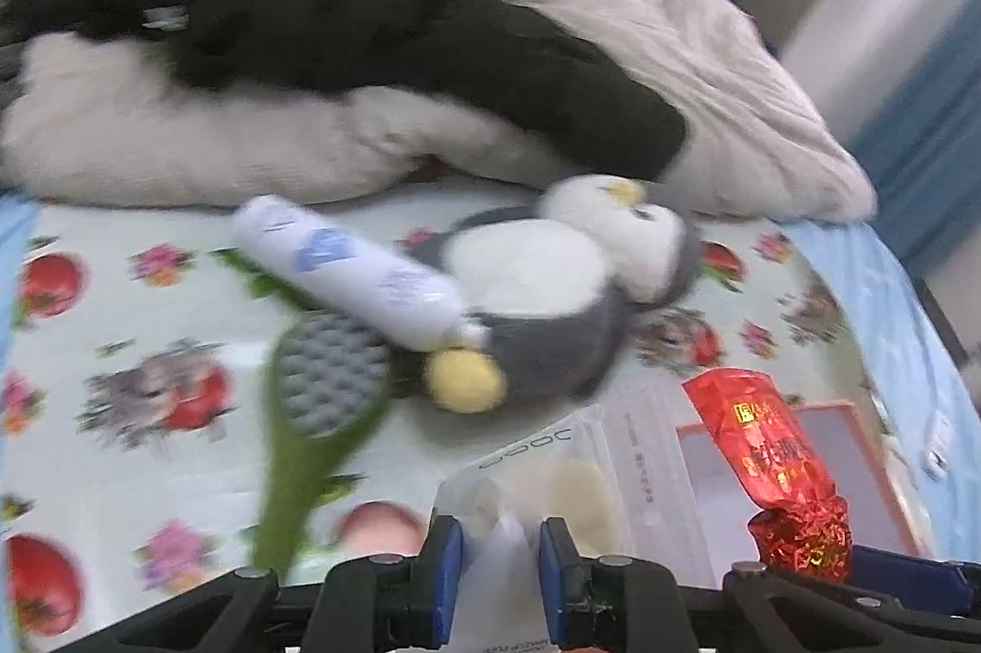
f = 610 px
Input: Should the camera swing left or right to carry the green brush @ (x=316, y=409) away from the centre of the view?
Output: right
Input: If rows were numbered upward starting from the bottom edge, which of the white bottle @ (x=357, y=271) or the green brush @ (x=316, y=409) would be in a higher-numbered row?
Output: the white bottle
